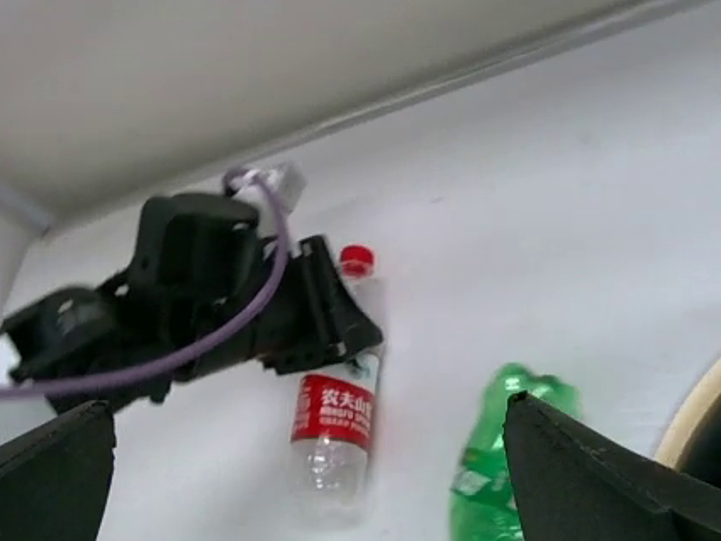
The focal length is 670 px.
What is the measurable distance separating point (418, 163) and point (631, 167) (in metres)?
0.210

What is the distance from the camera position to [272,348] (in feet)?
1.556

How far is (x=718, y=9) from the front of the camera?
61.5cm

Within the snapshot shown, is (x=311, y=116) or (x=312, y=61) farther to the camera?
(x=311, y=116)

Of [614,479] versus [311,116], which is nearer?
[614,479]

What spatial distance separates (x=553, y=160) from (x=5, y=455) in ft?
1.884

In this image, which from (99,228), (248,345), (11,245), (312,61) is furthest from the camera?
(11,245)

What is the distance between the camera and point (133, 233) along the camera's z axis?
899mm

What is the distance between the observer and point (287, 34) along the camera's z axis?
750mm

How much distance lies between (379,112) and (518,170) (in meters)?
0.208

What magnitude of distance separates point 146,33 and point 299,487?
53.3 centimetres

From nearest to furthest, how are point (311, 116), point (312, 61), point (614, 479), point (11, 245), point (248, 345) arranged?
point (614, 479) → point (248, 345) → point (312, 61) → point (311, 116) → point (11, 245)

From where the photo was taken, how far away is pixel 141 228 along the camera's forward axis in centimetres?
40.9

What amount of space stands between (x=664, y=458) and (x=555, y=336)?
13.11 inches

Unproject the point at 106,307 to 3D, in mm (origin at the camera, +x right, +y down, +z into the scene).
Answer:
(-150, 22, 387)

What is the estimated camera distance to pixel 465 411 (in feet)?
1.720

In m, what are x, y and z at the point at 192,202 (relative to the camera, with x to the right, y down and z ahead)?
(-0.100, -0.040, 0.401)

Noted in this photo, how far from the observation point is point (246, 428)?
0.623m

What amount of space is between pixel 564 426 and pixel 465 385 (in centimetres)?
42.6

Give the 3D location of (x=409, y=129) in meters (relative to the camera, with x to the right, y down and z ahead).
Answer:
(0.052, -0.149, 0.730)

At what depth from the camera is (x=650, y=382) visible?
46.9 cm

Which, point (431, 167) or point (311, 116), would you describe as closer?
point (431, 167)

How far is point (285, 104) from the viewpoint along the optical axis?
2.745 feet
